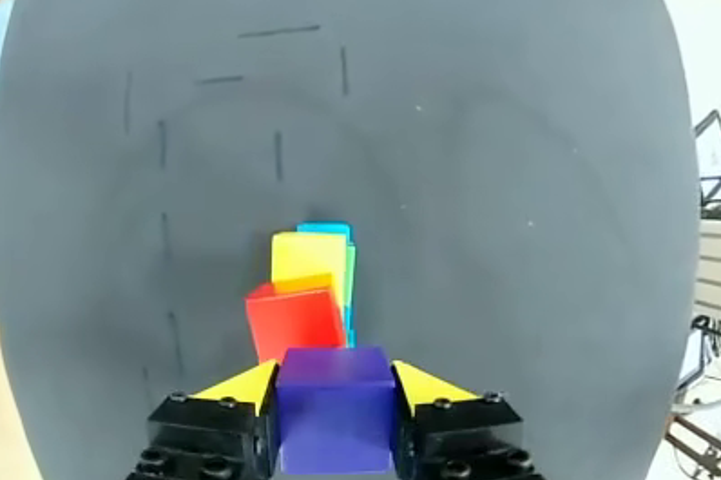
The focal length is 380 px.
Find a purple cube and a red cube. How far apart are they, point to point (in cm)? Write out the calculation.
Purple cube: pixel (336, 410), depth: about 9.3 cm
Red cube: pixel (296, 319), depth: about 13.2 cm
Offset across the image: about 2.1 cm
Depth offset = 13.2 - 9.3 = 3.9 cm
Distance = sqrt(offset across the image^2 + depth offset^2) = sqrt(2.1^2 + 3.9^2) = 4.4 cm
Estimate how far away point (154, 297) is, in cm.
25.0
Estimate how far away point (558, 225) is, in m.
0.242
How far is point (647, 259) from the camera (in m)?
0.241
